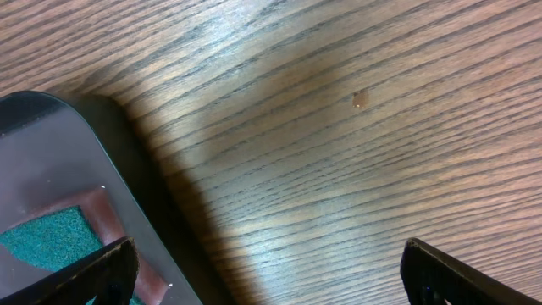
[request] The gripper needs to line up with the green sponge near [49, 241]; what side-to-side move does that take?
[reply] left 12.5 cm
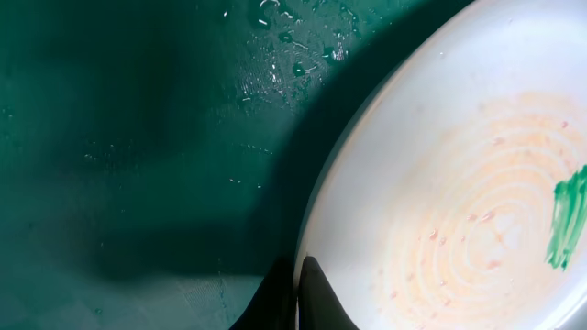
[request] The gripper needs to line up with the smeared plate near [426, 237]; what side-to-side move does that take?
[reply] right 4.9 cm
